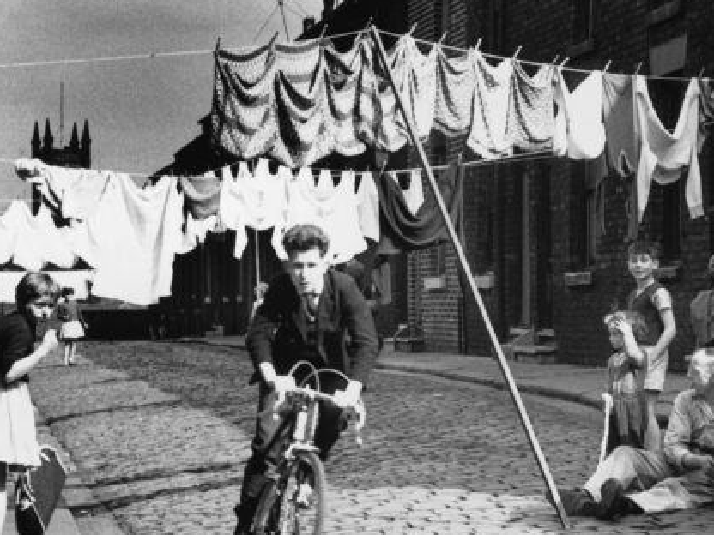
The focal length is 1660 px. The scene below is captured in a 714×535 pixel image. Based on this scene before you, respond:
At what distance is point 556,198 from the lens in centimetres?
2561

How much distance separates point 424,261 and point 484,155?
1564 centimetres

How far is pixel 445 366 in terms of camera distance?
1027 inches

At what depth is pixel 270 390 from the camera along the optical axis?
7.65m

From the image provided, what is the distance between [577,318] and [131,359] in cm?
1373

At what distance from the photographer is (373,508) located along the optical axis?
1028 cm

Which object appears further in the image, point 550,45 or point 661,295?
point 550,45

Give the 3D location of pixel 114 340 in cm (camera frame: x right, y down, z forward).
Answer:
(-809, 243, 5584)

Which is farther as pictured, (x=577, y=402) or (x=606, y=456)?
(x=577, y=402)

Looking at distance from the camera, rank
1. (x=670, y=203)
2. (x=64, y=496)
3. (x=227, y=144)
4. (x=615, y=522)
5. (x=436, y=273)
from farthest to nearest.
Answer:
(x=436, y=273), (x=670, y=203), (x=227, y=144), (x=64, y=496), (x=615, y=522)

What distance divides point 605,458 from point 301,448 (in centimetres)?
350

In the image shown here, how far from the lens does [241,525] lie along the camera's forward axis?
7551mm

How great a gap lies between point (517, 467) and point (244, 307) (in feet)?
141

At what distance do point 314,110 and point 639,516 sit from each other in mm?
7256

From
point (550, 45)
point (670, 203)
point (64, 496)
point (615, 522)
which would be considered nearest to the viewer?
point (615, 522)

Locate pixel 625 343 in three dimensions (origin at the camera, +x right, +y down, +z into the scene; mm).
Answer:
(1665, 474, 10207)

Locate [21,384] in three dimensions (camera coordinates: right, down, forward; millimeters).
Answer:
(-1741, 610, 8719)

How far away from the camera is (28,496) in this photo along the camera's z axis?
8.62 m

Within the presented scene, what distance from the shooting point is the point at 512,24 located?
27748 mm

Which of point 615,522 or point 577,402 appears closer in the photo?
point 615,522

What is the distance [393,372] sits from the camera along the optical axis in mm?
25697

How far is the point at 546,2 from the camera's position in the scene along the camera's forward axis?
1027 inches

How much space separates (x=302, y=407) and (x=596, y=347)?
652 inches
